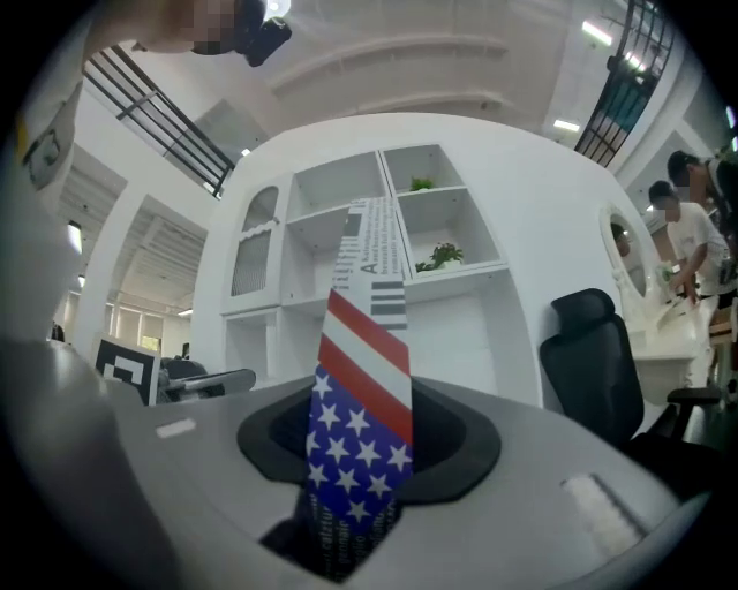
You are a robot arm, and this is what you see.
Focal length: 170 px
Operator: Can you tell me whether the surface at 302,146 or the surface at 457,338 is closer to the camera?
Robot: The surface at 457,338
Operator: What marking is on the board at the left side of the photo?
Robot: It has a black and white square pattern that looks like a printed marker code.
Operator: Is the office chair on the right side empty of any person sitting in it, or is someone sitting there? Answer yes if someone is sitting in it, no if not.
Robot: No, nobody is sitting in the office chair on the right.
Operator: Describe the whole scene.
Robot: A wide, round fisheye view shows a bright indoor space with white walls, built-in shelving and railings overhead. A colourful, patterned strip-like object stands in the middle of the foreground. People are on the right near a white dressing table with an oval mirror, and part of another person is at the upper left.
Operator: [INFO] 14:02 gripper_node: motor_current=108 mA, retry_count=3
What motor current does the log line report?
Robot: 108 mA
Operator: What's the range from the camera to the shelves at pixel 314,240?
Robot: 73.0 cm
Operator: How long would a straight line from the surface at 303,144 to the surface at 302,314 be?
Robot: 171.3 cm
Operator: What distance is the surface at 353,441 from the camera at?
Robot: 6.6 cm
